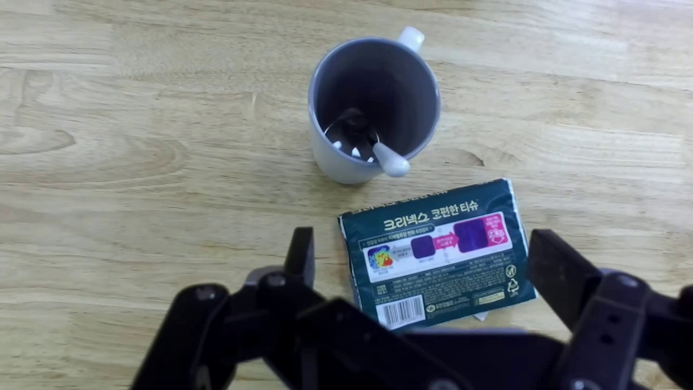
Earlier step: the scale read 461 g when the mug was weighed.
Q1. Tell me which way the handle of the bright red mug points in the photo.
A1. The mug isn't bright red but white or pale grey, and its handle points toward the upper right.

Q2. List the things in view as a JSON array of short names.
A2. ["mug", "utensil with a white handle", "tissue packet", "wooden tabletop", "black gripper"]

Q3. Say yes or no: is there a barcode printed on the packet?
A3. Yes, there is a barcode on the packet.

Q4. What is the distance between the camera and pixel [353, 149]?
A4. The distance between the lens and pixel [353, 149] is 365 millimeters.

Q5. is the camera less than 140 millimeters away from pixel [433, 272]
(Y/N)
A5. N

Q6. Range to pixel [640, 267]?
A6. The image puts pixel [640, 267] at a depth of 394 millimeters.

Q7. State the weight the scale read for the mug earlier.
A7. 461 g

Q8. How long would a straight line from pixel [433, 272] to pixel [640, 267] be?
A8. Going straight from pixel [433, 272] to pixel [640, 267] covers 225 millimeters.

